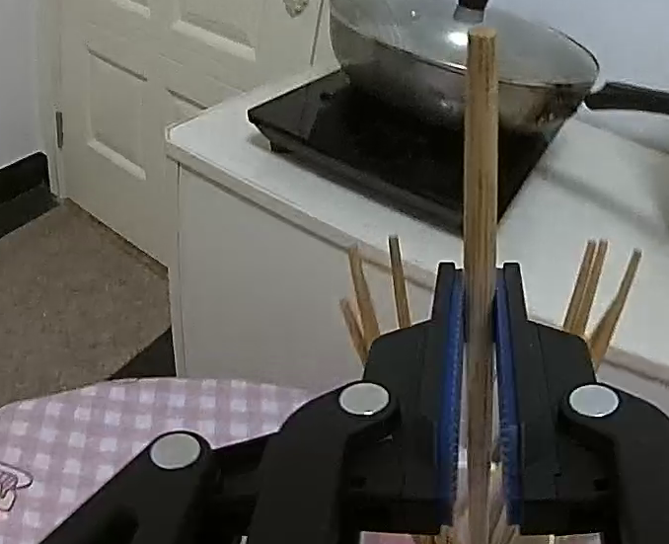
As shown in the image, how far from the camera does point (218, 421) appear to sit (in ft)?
1.473

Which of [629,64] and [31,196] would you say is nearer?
[629,64]

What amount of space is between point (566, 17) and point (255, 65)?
23.82 inches

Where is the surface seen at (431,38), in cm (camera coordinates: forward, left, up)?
(58.2, -9.5, 23.7)

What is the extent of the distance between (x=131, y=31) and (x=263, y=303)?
93.2cm

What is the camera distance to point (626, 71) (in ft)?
2.542

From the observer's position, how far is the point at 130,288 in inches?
60.35

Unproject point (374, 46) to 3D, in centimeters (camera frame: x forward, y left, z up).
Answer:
(56.6, -3.5, 21.8)

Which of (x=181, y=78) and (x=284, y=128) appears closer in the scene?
(x=284, y=128)

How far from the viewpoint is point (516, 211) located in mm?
614

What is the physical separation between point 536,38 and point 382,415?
699mm

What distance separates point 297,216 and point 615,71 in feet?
1.779

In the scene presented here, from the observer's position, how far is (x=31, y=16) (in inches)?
56.05

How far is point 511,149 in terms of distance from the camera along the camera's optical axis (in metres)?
0.634

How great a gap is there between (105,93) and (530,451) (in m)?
1.552

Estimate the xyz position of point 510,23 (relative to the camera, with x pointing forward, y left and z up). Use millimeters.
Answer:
(698, -217, 311)

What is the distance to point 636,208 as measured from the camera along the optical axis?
25.95 inches

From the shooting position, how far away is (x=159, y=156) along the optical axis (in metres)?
1.418

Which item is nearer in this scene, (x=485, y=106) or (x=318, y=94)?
(x=485, y=106)

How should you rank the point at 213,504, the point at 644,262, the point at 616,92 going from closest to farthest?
the point at 213,504 < the point at 616,92 < the point at 644,262

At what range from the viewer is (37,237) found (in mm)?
1598

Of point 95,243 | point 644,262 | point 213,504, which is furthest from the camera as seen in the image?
point 95,243

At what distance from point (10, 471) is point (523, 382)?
41.2 centimetres
